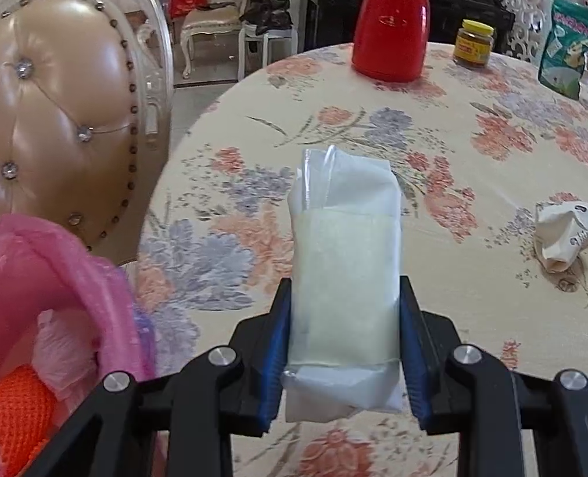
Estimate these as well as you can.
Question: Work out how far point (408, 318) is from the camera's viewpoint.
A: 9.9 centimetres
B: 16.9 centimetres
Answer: A

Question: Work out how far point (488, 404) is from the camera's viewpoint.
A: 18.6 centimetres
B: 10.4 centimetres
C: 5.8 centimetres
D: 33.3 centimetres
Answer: C

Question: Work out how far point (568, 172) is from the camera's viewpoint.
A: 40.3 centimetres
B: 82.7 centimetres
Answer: A

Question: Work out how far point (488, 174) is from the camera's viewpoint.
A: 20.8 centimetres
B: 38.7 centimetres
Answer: B

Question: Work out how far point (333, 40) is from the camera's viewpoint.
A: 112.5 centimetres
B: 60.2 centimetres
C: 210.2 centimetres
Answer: C

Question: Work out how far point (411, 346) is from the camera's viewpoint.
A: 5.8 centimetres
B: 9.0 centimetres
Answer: B

